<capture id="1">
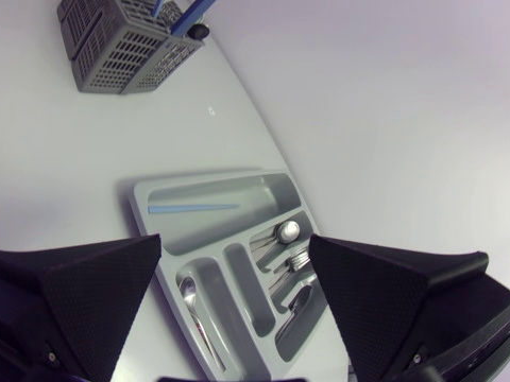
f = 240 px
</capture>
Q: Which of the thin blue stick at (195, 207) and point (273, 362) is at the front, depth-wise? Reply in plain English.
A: Of the two, the thin blue stick at (195, 207) and point (273, 362), the one nearest the camera is point (273, 362).
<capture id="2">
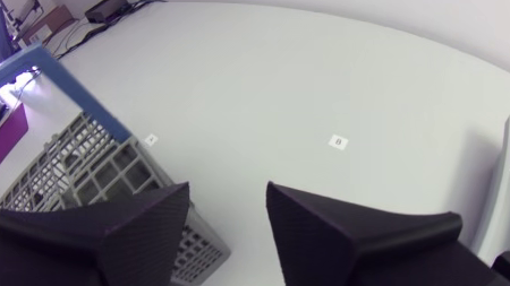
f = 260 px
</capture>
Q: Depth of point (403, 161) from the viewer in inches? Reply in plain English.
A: Seen from the camera, point (403, 161) lies at a depth of 9.1 inches.
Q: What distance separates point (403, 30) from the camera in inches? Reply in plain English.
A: The photo places point (403, 30) at a depth of 14.3 inches.
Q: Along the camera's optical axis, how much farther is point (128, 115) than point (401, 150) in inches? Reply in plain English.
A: Seen from the camera, point (128, 115) lies further off than point (401, 150) by about 5.2 inches.
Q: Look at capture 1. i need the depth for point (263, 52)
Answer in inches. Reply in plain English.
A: From the lens, point (263, 52) is about 26.5 inches away.
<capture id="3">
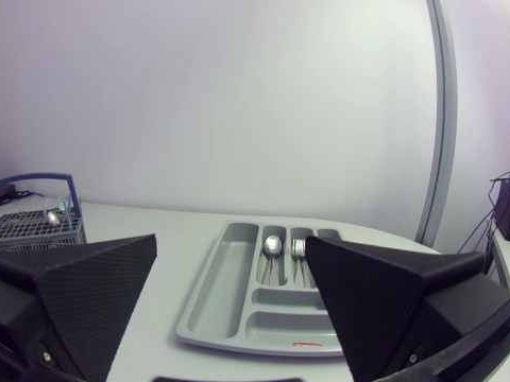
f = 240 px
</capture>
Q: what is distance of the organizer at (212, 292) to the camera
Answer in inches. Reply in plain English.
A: The camera's distance to the organizer at (212, 292) comes out to 16.0 inches.
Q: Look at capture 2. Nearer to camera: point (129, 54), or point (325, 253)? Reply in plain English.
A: Point (129, 54) and point (325, 253) differ in depth, and the closer of them is point (325, 253).
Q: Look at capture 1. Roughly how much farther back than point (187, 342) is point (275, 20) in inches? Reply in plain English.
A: Along the optical axis, point (275, 20) lies beyond point (187, 342) by 16.3 inches.
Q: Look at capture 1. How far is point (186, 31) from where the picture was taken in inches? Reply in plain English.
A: The distance between the lens and point (186, 31) is 8.8 inches.
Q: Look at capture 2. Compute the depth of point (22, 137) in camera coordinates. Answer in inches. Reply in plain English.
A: Looking through the camera, point (22, 137) is about 17.0 inches away.
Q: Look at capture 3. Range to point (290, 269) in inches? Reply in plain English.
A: The depth of point (290, 269) is 18.1 inches.
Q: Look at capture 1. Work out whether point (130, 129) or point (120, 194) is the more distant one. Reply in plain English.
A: Checking point (130, 129) against point (120, 194), the farther from the camera turns out to be point (130, 129).
